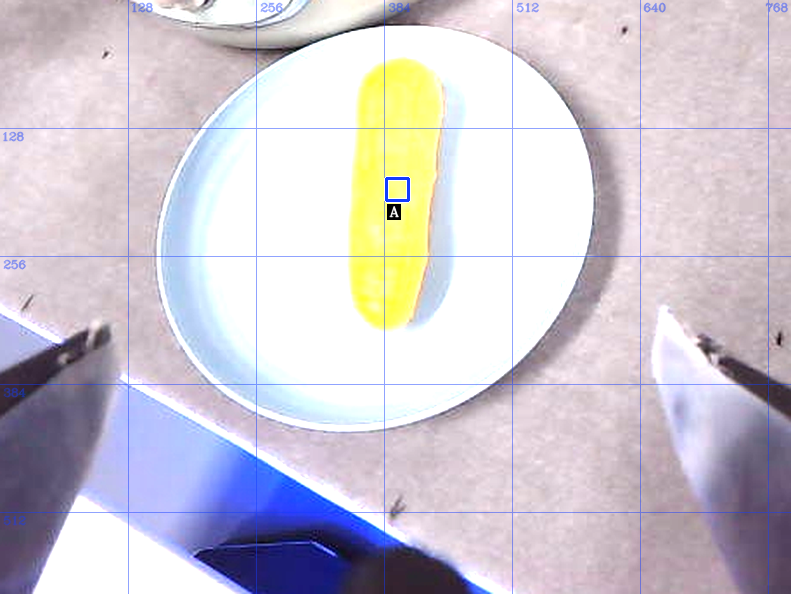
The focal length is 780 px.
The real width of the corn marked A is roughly 4 cm.
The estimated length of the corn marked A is 13 cm.
